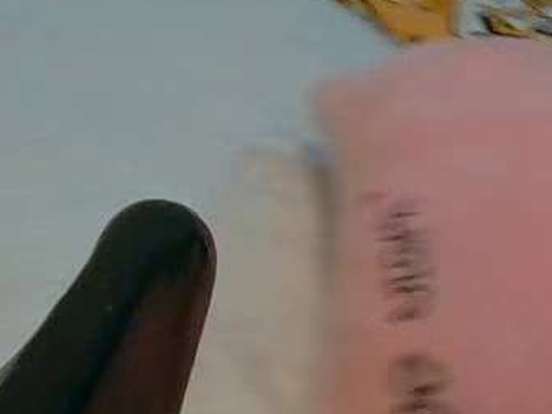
Operator: Out of the spot at pixel (523, 120) and the spot at pixel (227, 178), which one is the farther away? Format: JSON
Robot: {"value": "spot at pixel (227, 178)"}
Operator: What's the distance from my viewpoint to the spot at pixel (510, 207)? Answer in metres. Format: JSON
Robot: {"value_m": 0.221}
Operator: How far away does the spot at pixel (99, 288) sit from the point where this was shot? Answer in metres. Format: JSON
Robot: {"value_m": 0.079}
